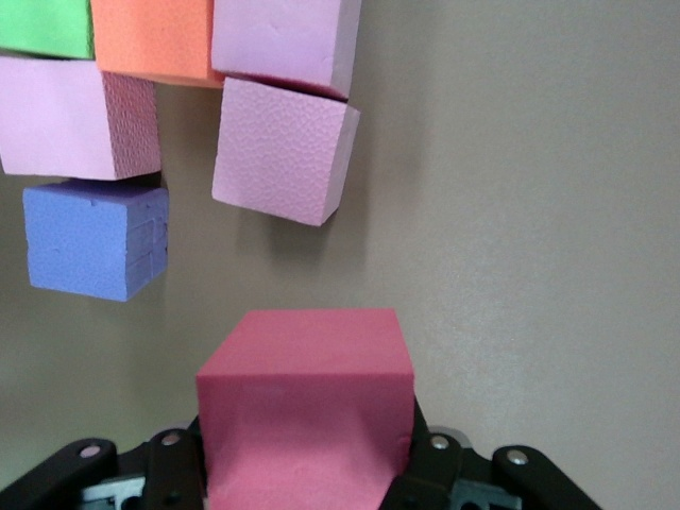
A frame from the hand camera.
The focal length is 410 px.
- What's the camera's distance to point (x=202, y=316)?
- Around 12 inches.
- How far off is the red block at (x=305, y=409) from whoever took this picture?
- Around 4 inches.
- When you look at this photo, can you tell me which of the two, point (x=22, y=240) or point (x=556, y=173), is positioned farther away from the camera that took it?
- Point (x=22, y=240).
